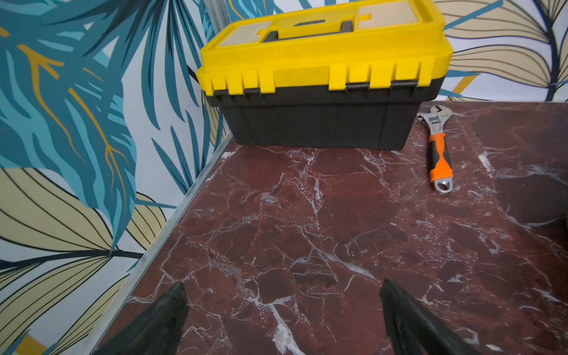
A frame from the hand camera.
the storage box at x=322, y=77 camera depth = 27cm
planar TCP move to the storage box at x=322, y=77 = right by 5cm / up by 8cm
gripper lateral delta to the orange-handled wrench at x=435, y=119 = right by 28cm
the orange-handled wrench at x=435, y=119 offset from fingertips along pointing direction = 31cm
